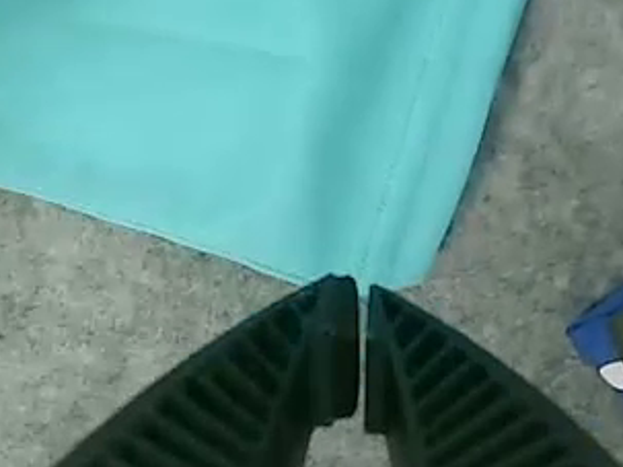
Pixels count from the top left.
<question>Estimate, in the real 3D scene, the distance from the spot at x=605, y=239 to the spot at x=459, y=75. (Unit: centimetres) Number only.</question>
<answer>6.0</answer>
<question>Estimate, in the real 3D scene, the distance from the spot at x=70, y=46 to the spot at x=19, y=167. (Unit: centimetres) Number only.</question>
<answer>3.5</answer>
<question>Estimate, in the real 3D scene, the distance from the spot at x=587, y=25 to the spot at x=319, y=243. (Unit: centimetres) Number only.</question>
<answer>8.8</answer>
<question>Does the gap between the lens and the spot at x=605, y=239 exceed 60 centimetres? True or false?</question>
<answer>False.</answer>
